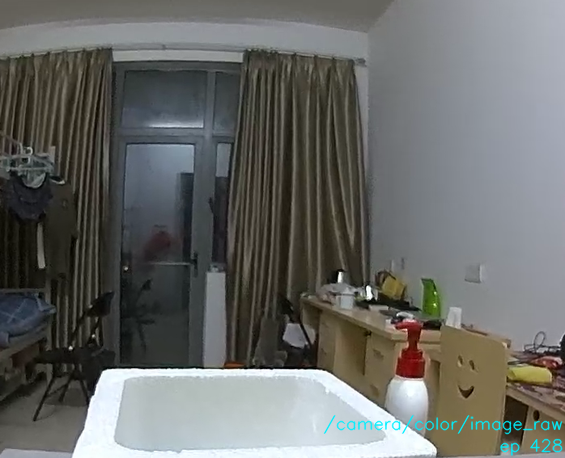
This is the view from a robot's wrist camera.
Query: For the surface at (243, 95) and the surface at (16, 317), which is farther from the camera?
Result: The surface at (243, 95)
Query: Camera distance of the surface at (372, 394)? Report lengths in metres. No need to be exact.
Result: 2.1 metres
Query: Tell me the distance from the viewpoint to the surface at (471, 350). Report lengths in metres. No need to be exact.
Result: 1.3 metres
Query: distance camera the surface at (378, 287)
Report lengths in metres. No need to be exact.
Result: 3.3 metres
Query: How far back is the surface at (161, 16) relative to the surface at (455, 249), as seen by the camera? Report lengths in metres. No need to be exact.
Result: 1.4 metres
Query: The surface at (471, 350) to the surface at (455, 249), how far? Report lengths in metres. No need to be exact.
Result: 1.4 metres
